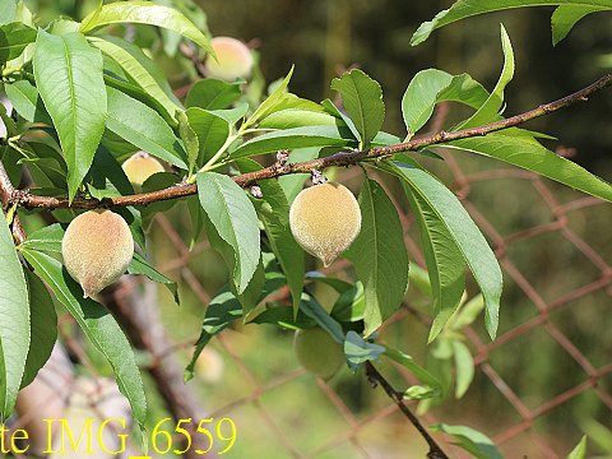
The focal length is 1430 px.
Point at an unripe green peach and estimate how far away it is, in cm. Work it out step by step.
Location: (97, 249)
Opposite edges: (88, 296), (105, 211)
Apparent size = √((105 - 88)² + (296 - 211)²) = 87 px
Real size ≈ 4.2 cm
Depth = focal length × real size / apparent size = 1430 × 4.2 / 87 = 69.0 cm
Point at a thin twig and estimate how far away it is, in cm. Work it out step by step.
Location: (309, 166)
Opposite edges: (23, 207), (610, 79)
Apparent size = √((610 - 23)² + (207 - 79)²) = 601 px
Real size ≈ 29.6 cm
Depth = focal length × real size / apparent size = 1430 × 29.6 / 601 = 70.4 cm
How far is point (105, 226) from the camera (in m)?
0.69
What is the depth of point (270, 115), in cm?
75.5
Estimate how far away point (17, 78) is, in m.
0.78
